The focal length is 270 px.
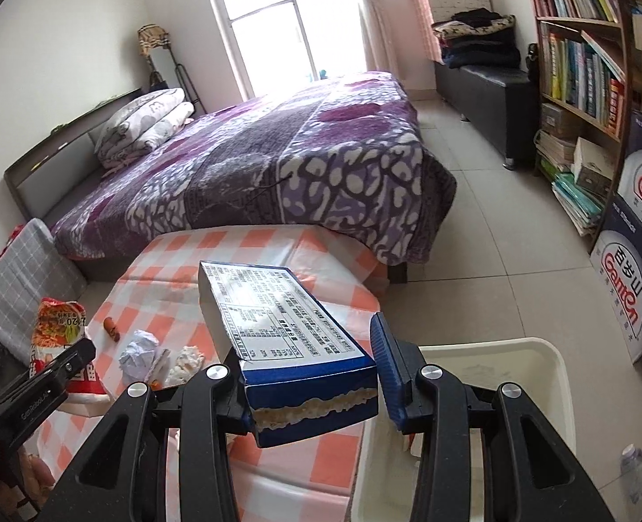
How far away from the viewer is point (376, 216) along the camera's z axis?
1.540ft

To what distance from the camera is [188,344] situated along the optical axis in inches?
14.15

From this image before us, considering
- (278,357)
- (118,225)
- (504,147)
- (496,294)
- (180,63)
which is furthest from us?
(180,63)

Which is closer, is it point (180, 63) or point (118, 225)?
point (118, 225)

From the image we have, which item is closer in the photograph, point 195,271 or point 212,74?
point 195,271

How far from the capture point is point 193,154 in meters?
0.819

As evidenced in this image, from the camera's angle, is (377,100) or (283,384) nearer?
(283,384)

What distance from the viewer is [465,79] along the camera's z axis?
42.21 inches

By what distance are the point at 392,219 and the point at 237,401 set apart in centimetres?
43.0

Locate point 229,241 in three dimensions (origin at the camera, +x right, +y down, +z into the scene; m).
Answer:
(-0.181, -0.038, 0.519)

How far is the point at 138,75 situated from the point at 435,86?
8.971 feet

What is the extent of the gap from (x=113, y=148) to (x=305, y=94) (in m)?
1.355

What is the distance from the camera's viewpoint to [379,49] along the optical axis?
168.3 cm

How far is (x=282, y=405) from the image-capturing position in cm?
8.1

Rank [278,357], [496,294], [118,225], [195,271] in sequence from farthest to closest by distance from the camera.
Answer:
[118,225]
[496,294]
[195,271]
[278,357]

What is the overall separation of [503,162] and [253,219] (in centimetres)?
110.3

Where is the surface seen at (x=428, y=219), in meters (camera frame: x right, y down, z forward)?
(0.209, -0.081, 0.503)

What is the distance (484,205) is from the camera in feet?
2.656

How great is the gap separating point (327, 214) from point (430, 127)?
4.350ft

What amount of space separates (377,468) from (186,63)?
3.165m

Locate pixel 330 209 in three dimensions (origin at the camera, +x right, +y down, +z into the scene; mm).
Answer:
(17, -96, 510)

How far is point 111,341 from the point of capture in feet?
1.299

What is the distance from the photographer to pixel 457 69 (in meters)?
1.155
